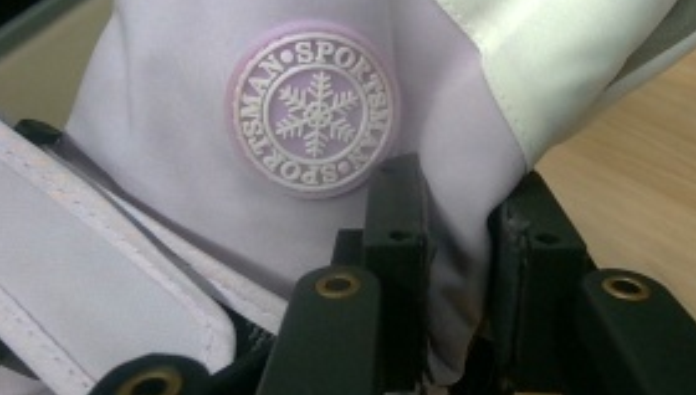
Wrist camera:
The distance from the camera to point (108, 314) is 4 inches.
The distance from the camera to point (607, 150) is 11 inches.
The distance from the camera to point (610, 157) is 11 inches.
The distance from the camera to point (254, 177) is 4 inches.
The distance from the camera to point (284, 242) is 4 inches.
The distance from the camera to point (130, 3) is 4 inches.
